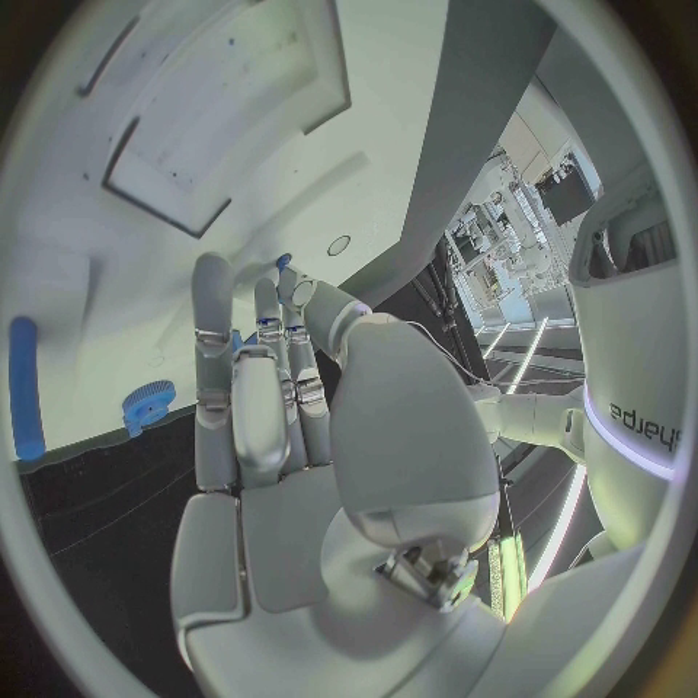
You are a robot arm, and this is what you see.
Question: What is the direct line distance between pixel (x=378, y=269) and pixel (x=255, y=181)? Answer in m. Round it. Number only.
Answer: 0.27

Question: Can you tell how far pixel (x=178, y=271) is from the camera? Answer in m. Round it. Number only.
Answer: 0.08

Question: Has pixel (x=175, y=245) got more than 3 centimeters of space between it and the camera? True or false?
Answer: true

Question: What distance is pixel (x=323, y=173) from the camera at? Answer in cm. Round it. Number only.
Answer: 9

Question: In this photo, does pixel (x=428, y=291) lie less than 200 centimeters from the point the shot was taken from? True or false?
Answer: true

